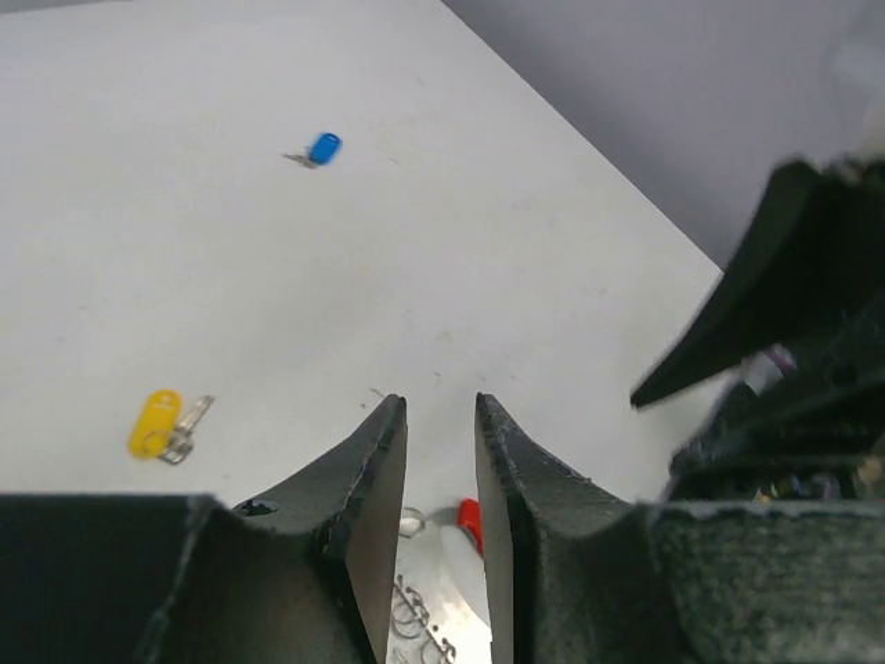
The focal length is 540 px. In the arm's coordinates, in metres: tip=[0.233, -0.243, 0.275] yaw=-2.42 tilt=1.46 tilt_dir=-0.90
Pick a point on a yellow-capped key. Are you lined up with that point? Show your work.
Yellow-capped key: pixel (158, 418)
Spot straight below the gripper: (296, 564)
Offset right in the image ≈ -0.104 m
Offset up in the image ≈ 0.081 m
Image right, in the arm's axes = (cos(yaw), sin(yaw)) = (cos(-2.42), sin(-2.42)) = (-0.751, -0.661)
Image up, in the arm's axes = (-sin(yaw), cos(yaw)) = (0.661, -0.751)
Move = offset right × image right + offset up × image up = -0.104 × (-0.751, -0.661) + 0.081 × (0.661, -0.751) = (0.132, 0.008) m
Goal = tip + move = (0.233, -0.243) + (0.132, 0.008) = (0.365, -0.235) m
Length of the move = √(0.132² + 0.008²) = 0.132 m
Lined up (within 0.02 m)? 0.132 ≥ 0.02, so no
